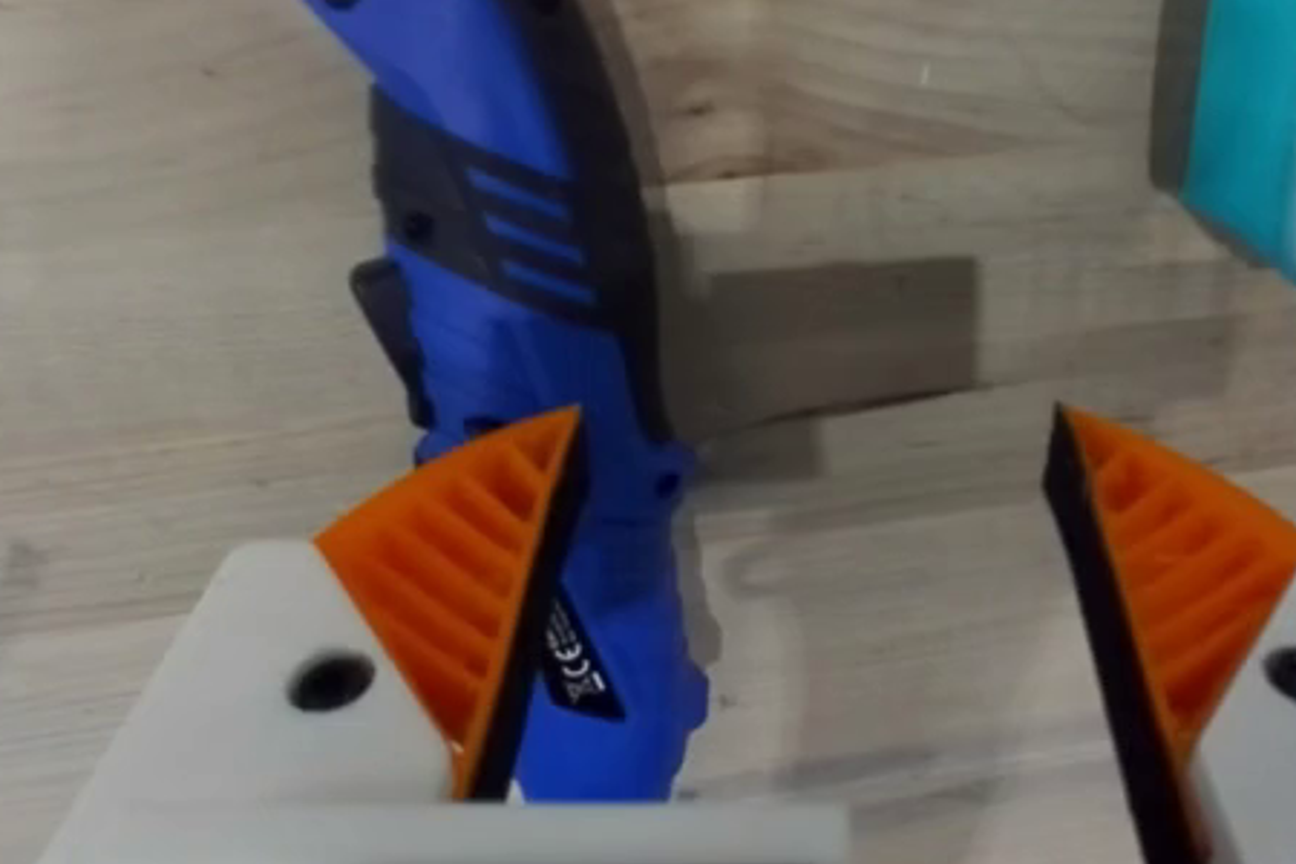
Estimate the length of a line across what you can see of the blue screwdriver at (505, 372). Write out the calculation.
Physical size ≈ 5.0 cm
Edges: (407, 389), (657, 348)
Apparent size = √((657 − 407)² + (389 − 348)²) = 253 px
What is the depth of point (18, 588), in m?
0.245
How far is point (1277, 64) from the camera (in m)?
0.195
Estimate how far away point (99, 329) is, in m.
0.222
